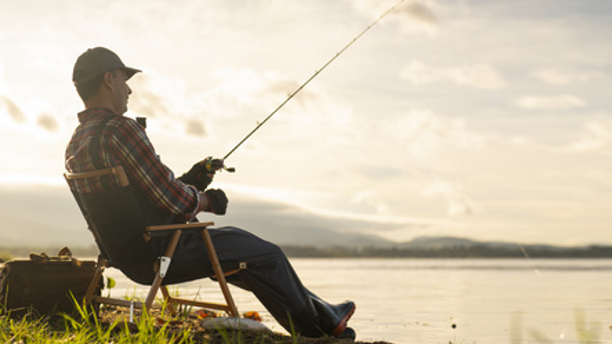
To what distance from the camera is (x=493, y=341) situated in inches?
259

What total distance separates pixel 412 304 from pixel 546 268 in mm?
20609

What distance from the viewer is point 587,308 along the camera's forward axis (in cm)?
991

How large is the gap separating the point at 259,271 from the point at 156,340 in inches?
56.3

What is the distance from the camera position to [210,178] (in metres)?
6.01

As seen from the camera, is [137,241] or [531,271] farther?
[531,271]

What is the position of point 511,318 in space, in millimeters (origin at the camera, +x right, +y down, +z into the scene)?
(2438, 1735, 8478)

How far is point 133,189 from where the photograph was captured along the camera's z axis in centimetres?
535

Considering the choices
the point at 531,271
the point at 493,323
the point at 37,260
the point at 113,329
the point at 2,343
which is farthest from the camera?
the point at 531,271

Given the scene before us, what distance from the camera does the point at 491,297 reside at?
461 inches

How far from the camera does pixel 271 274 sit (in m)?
5.70

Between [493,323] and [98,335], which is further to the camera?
[493,323]

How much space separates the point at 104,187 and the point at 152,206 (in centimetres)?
38

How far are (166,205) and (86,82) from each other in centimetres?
116

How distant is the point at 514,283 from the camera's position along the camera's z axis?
15935mm

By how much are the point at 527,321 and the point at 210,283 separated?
25.2ft

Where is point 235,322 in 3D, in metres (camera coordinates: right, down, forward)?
(-0.49, 1.05, 5.06)

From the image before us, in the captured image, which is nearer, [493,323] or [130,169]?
[130,169]

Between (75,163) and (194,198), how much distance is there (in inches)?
37.4

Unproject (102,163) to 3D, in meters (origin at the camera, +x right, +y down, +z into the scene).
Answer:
(-1.49, -0.06, 5.32)

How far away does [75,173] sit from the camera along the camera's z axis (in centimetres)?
545

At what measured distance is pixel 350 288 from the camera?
14000mm

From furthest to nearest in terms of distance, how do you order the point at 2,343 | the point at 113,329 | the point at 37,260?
the point at 37,260, the point at 113,329, the point at 2,343
